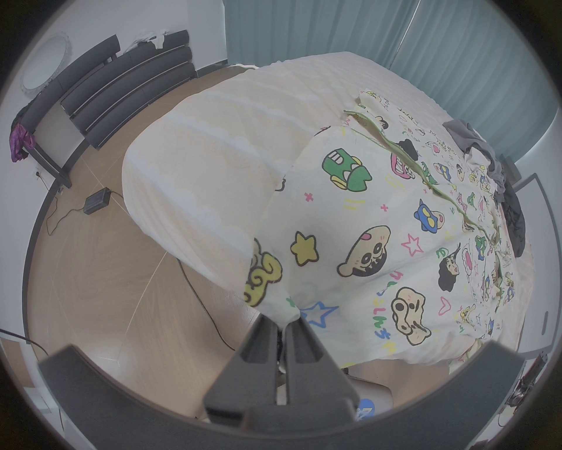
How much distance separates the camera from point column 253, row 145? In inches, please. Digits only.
6

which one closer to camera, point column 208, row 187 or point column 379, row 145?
point column 208, row 187

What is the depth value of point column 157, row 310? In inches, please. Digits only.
16

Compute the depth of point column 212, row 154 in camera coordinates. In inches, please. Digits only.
5

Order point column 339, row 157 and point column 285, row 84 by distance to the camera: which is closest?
point column 339, row 157

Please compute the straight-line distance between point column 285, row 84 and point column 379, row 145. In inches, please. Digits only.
8

